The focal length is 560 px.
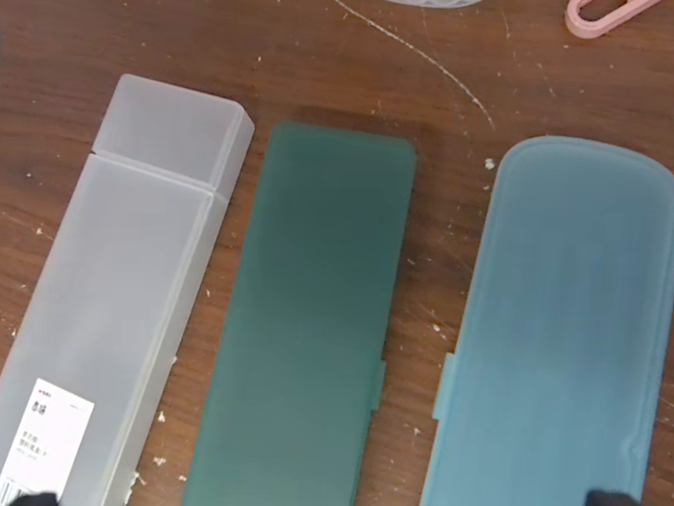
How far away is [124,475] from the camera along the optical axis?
0.26 m

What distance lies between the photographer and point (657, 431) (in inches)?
9.51

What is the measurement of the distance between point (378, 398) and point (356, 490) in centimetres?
4.2

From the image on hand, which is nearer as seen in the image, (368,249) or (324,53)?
(368,249)

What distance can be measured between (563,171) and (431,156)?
0.194 ft

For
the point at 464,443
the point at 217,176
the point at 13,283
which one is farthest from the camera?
the point at 13,283

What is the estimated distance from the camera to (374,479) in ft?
0.83

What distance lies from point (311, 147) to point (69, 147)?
0.500ft

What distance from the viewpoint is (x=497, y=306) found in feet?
0.80

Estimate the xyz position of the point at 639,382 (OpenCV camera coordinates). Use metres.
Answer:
(0.116, 0.046, 0.233)

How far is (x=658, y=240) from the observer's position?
241 mm

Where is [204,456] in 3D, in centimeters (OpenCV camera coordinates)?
(-5.7, 8.0, 24.1)

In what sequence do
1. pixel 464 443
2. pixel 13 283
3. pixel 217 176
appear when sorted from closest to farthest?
pixel 464 443, pixel 217 176, pixel 13 283

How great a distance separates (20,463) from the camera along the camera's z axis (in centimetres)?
25.2

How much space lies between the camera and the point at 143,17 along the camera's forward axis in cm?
32.1

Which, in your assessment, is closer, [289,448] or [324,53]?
[289,448]

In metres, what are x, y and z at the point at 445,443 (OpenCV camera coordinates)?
(0.042, 0.071, 0.237)

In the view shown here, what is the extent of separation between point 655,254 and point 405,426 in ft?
0.40

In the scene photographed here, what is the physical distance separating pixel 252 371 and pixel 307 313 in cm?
3.3

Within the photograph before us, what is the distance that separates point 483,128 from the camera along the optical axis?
277mm

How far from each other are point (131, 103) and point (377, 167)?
0.13 m

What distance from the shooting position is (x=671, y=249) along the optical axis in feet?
0.79

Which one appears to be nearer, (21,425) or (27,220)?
(21,425)
